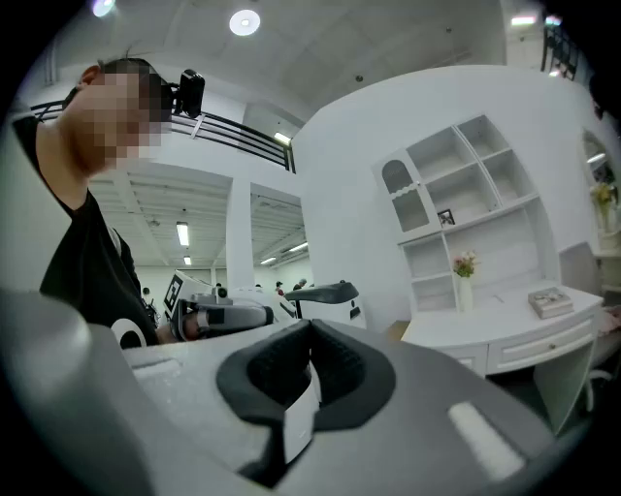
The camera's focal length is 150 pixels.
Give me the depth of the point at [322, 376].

0.09 m.

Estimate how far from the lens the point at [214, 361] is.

0.05 m.

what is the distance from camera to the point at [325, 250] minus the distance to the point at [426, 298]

0.84 m.

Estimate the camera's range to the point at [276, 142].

2.41 m.

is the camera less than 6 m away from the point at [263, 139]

Yes.

